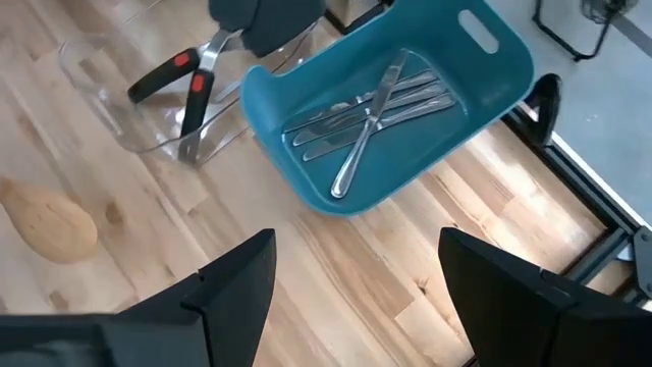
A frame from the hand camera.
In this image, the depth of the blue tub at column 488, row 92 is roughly forty centimetres.
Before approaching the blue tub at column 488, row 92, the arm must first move eighteen centimetres to the right and two centimetres up.
